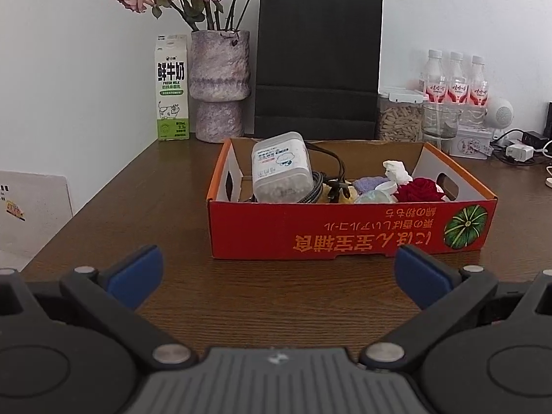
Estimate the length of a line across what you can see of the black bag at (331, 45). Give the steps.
Actual size ≈ 24.8 cm
Edges: (257, 42), (380, 48)
Size in pixels = √((380 - 257)² + (48 - 42)²) = 123 px
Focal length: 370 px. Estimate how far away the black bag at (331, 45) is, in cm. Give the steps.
Depth = focal length × actual size / size in pixels = 370 × 24.8 / 123 = 74.6 cm
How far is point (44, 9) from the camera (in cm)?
78.1
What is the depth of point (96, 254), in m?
0.365
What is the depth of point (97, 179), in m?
0.929
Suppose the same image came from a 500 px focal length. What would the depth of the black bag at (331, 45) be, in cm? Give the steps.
Depth = focal length × actual size / size in pixels = 500 × 24.8 / 123 = 100.8 cm
